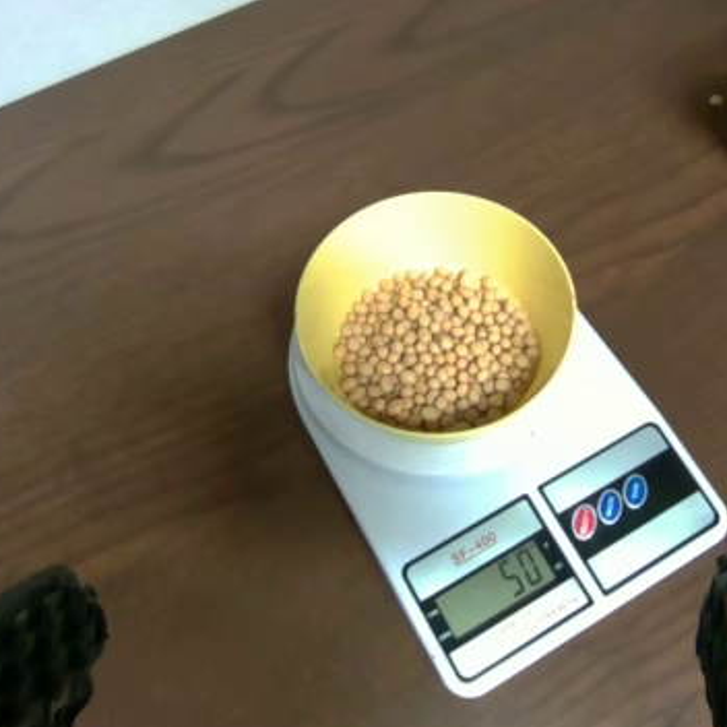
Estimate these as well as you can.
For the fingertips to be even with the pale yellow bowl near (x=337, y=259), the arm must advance 22.9 cm.
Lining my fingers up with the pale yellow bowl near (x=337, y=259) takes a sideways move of 3.0 cm to the left.
